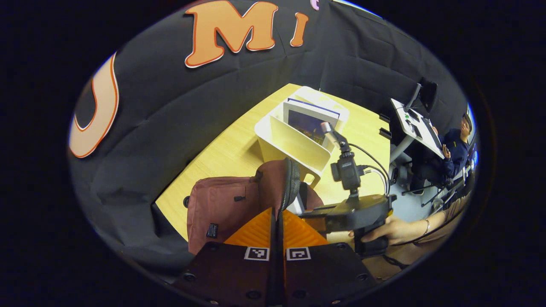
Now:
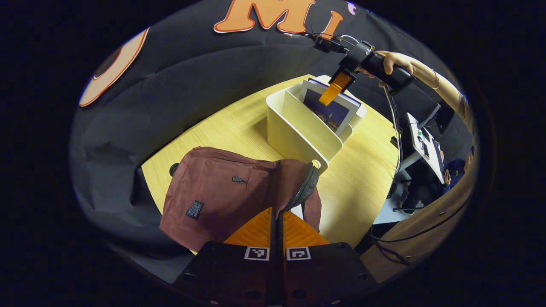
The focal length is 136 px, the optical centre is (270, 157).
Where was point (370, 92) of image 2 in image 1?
[352, 86]
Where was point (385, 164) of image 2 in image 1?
[377, 159]
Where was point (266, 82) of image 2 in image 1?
[251, 102]
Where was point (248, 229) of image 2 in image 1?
on the gripper
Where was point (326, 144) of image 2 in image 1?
[316, 158]
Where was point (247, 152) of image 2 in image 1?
[246, 175]
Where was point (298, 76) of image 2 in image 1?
[280, 88]
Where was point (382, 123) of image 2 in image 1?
[368, 116]
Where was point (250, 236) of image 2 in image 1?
on the gripper
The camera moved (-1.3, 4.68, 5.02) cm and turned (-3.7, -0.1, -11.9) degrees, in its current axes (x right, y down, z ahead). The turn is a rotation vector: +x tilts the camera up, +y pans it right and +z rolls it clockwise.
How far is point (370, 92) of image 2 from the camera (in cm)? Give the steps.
In image 1: (352, 86)
Lens distortion: too large to triangulate
Estimated depth ≈ 90.9 cm
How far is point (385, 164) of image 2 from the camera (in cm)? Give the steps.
In image 1: (377, 159)
Lens distortion: too large to triangulate
Estimated depth ≈ 47.5 cm
